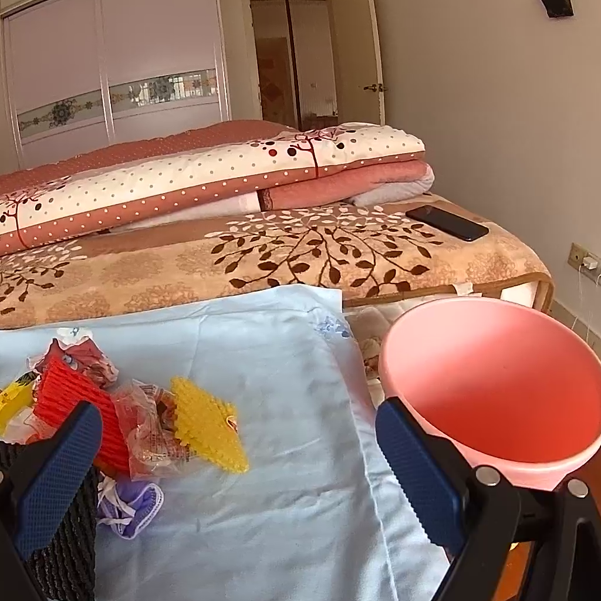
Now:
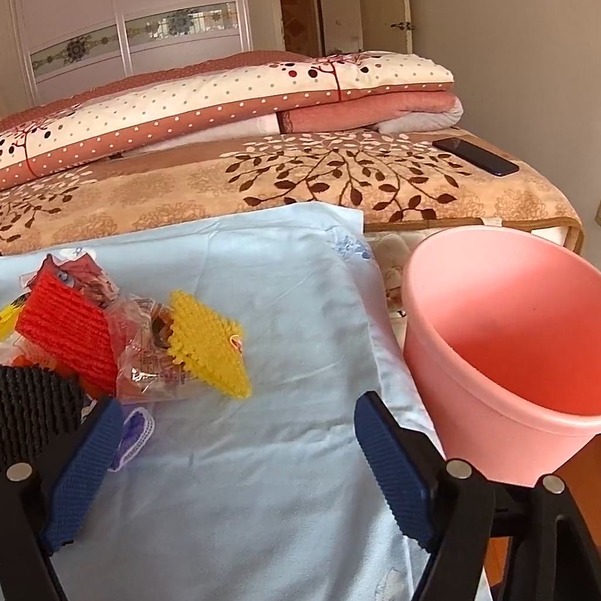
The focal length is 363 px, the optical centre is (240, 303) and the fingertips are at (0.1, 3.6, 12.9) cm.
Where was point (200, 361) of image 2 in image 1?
[204, 443]
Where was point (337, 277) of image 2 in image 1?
[320, 357]
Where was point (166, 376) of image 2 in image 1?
[172, 455]
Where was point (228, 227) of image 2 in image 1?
[217, 311]
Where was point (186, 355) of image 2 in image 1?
[191, 438]
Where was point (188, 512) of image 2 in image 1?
[199, 572]
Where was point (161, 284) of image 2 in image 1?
[157, 367]
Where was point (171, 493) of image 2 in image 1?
[182, 557]
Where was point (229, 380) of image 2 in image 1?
[230, 457]
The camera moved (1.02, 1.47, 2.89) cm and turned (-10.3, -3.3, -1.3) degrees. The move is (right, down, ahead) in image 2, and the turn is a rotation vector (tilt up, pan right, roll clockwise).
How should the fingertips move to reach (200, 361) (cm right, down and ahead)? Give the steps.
Same point in image 1: (204, 443)
Lens distortion: too large to triangulate
Depth by eye ~ 19.4 cm
Right of the camera = (x - centre x) * depth / focal length = (200 - 240) * 19.4 / 363 = -2.1 cm
Down from the camera = (y - centre y) * depth / focal length = (361 - 303) * 19.4 / 363 = 3.1 cm
From the fingertips = (right, down, depth) - fingertips = (-2.1, 3.1, 19.4) - (0.1, 3.6, 12.9) = (-2.2, -0.5, 6.5) cm
Between the fingers? no
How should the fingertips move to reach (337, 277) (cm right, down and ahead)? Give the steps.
Same point in image 1: (320, 357)
Lens distortion: too large to triangulate
Depth by eye ~ 28.9 cm
Right of the camera ~ 8.0 cm
Down from the camera ~ -2.2 cm
From the fingertips = (right, down, depth) - fingertips = (8.0, -2.2, 28.9) - (0.1, 3.6, 12.9) = (7.9, -5.8, 16.0) cm
Between the fingers? no
